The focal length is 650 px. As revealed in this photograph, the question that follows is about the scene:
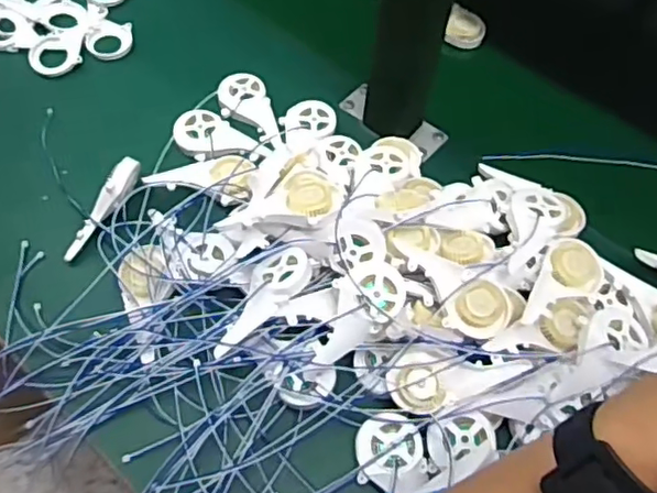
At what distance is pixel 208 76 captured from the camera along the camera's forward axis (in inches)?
24.80

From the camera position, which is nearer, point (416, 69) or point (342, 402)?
point (342, 402)

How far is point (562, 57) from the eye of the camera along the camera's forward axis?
131.2 cm

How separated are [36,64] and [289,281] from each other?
0.37 m

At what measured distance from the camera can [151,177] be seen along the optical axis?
0.53 m

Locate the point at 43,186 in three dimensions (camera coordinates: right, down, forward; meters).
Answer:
(-0.245, -0.051, 0.544)

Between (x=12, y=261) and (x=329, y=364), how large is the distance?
0.875ft

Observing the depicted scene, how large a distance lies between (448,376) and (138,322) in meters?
0.22

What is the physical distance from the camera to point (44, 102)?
0.59 metres

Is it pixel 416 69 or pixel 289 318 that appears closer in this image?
pixel 289 318

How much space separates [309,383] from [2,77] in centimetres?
42.8

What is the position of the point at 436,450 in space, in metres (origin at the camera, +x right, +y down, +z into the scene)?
(0.071, 0.134, 0.436)

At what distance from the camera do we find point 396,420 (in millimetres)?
442

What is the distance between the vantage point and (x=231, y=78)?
0.59 metres

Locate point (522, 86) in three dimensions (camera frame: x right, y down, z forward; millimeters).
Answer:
(206, -171, 688)

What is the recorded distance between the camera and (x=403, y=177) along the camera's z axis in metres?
0.53

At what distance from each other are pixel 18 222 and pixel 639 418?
468mm

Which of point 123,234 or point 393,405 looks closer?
point 393,405

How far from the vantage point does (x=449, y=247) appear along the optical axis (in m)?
0.50

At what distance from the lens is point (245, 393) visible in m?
0.45

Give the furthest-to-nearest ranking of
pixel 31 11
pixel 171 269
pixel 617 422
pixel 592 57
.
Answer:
pixel 592 57 > pixel 31 11 > pixel 171 269 > pixel 617 422

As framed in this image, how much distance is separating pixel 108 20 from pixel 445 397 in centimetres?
49.7

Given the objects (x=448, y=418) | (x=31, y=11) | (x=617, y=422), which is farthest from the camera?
(x=31, y=11)
